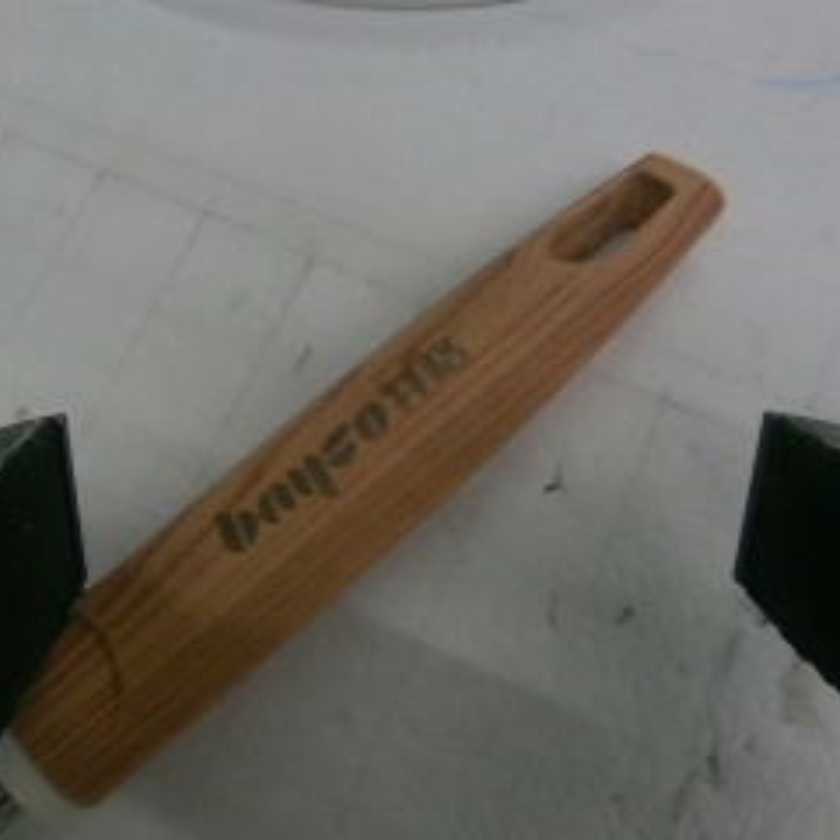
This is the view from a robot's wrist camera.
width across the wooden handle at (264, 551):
2.0 centimetres.
